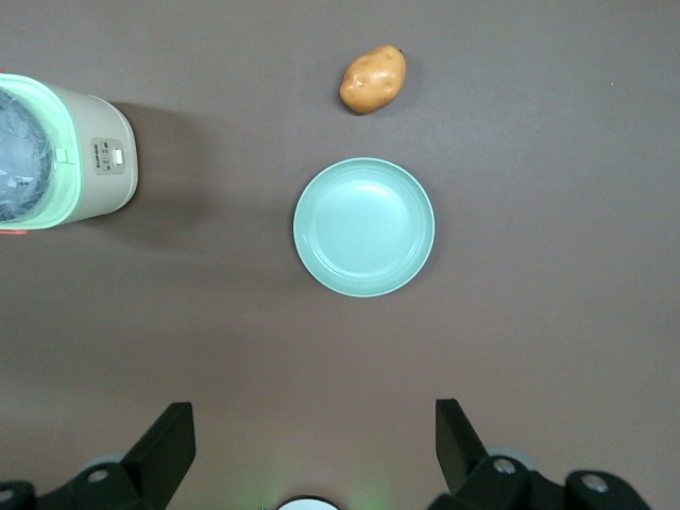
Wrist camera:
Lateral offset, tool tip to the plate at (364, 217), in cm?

3.6 to the right

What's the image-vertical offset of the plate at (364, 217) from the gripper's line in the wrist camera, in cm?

5.2 up

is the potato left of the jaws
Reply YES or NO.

NO.

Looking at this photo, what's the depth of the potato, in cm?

50.3

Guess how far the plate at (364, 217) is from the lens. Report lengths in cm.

58.6

